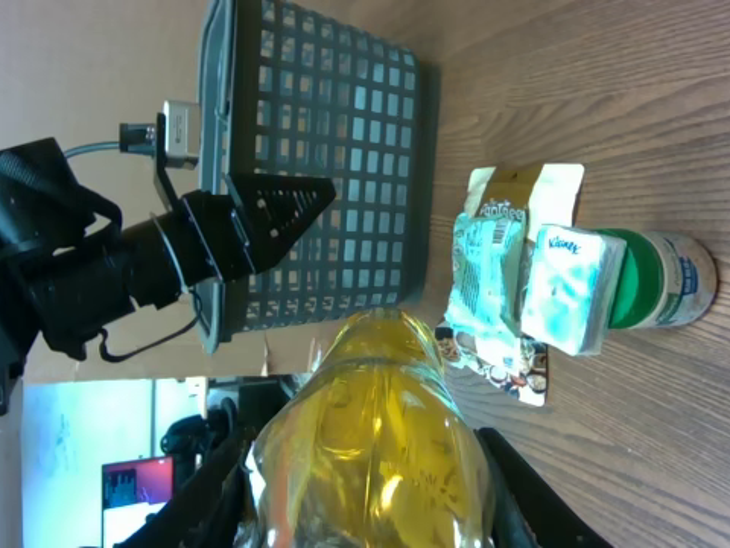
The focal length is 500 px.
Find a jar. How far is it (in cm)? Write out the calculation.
Location: (668, 274)
Opposite edges: (658, 232), (658, 326)
Size in the image = 326 - 232 = 94 px
True size ≈ 6.1 cm
Depth = focal length * true size / size in the image = 500 * 6.1 / 94 = 32.4 cm
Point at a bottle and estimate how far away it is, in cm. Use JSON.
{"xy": [371, 477], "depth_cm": 7.2}
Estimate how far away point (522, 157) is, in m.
0.504
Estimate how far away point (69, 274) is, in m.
0.313
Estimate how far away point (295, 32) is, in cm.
53.7
